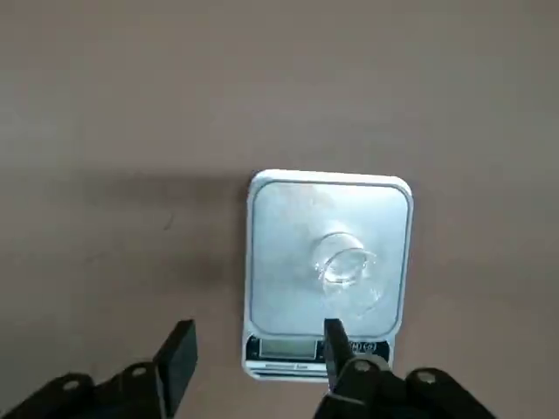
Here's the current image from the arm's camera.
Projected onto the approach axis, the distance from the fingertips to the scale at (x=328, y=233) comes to 5.6 in.
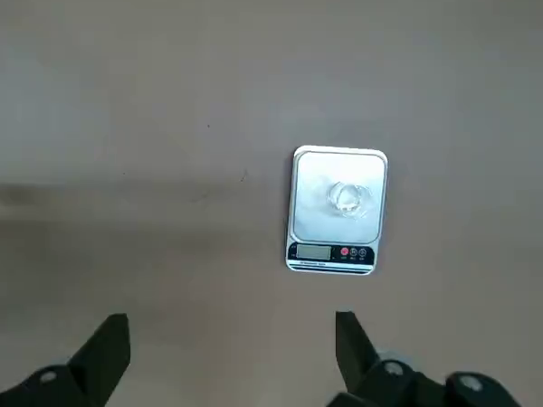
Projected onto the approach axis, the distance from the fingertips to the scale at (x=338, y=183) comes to 15.2 in.
